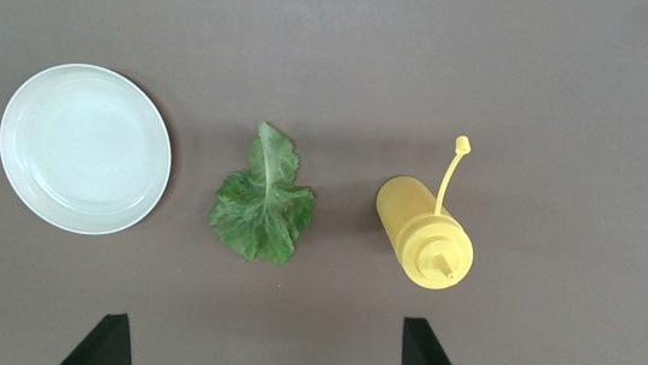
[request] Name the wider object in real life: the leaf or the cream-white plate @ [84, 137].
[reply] cream-white plate
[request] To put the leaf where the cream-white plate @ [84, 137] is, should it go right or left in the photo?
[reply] left
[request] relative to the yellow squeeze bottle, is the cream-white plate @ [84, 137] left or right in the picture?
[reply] left
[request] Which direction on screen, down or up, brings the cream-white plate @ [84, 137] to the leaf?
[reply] down
